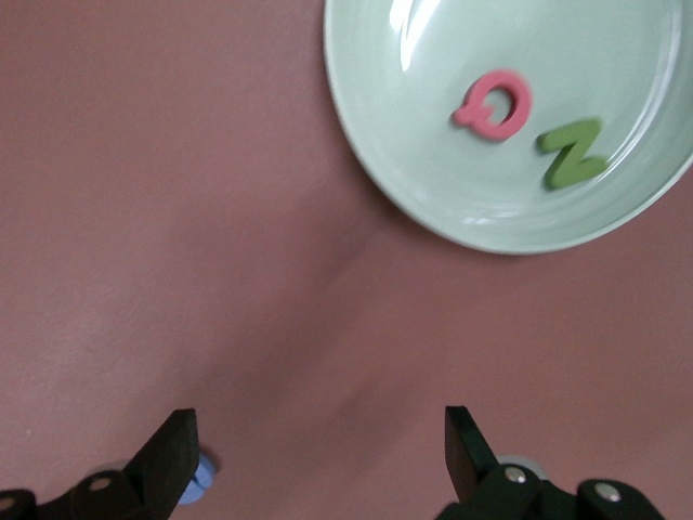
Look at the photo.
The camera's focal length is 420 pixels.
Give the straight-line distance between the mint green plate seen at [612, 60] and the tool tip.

Roughly 22.4 cm.

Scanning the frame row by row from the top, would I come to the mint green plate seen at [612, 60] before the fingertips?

Yes.

